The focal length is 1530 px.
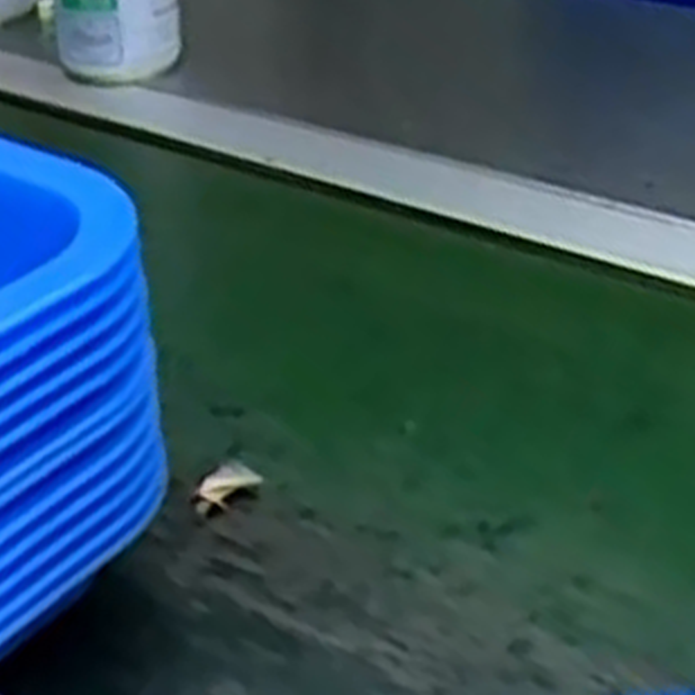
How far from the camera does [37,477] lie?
1.199 ft

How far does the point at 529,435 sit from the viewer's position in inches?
19.89

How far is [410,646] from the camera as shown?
0.420 metres

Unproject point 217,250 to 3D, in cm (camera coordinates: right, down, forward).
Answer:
(-6.2, -4.6, 72.3)

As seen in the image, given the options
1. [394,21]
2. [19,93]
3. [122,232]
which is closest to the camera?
[122,232]

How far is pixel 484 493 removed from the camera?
0.478 metres

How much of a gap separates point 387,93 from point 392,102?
19 millimetres

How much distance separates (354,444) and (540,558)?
0.077 m

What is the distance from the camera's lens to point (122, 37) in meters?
0.742

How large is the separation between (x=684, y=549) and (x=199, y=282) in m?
0.328

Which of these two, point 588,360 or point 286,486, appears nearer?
point 286,486

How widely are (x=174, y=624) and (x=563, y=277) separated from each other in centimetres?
23.4

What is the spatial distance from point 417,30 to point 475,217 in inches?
54.40

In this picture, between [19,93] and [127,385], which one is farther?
[19,93]

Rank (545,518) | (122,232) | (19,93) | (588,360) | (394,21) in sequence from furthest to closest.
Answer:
(394,21)
(19,93)
(588,360)
(545,518)
(122,232)

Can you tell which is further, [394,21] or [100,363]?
[394,21]

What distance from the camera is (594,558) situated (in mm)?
453

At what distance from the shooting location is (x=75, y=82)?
75.8 centimetres

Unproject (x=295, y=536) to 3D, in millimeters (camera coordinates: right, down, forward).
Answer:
(-16, 56, 458)

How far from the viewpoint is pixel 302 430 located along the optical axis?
19.95 inches

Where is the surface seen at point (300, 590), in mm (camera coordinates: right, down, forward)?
(-14, 69, 441)

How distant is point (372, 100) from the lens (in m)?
2.009

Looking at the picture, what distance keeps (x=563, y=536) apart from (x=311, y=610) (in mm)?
81
